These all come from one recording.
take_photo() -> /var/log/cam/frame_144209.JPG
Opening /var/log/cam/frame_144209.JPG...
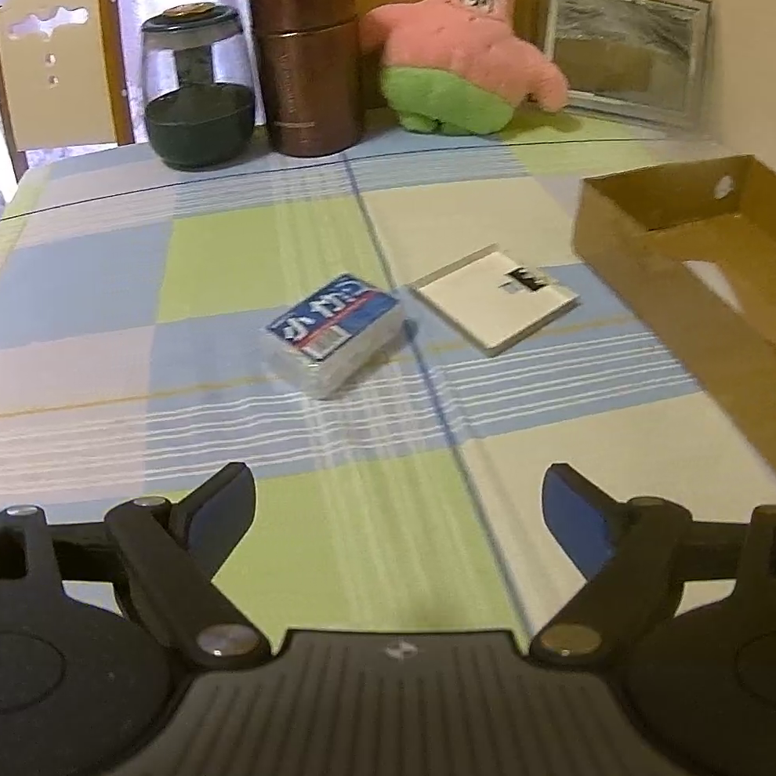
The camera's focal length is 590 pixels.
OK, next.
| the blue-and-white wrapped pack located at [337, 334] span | 8.3 centimetres |
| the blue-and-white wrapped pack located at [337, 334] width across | 5.7 centimetres |
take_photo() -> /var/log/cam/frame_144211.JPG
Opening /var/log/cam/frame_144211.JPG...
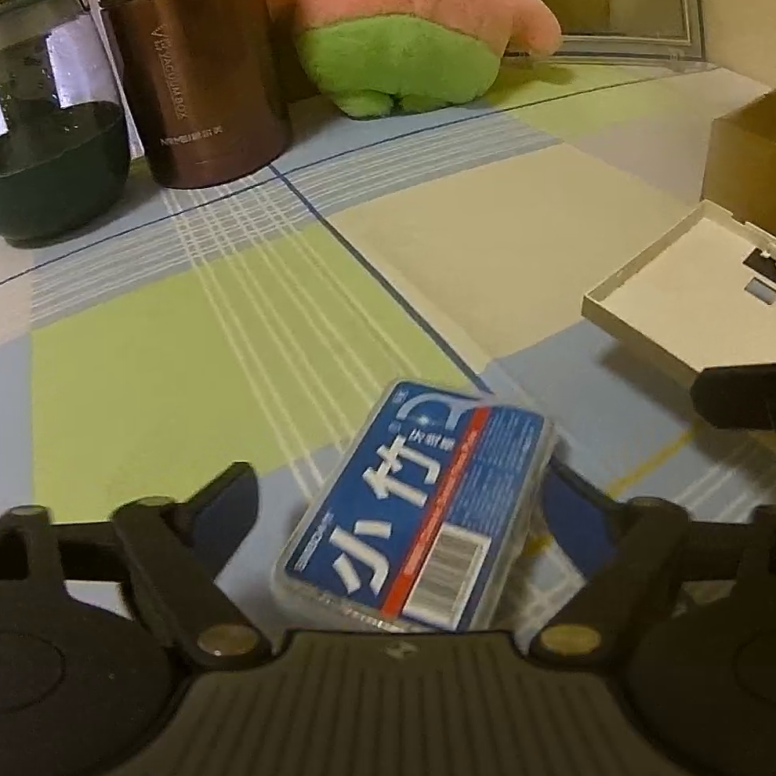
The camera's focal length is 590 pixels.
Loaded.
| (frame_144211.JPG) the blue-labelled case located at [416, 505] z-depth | 14.5 centimetres |
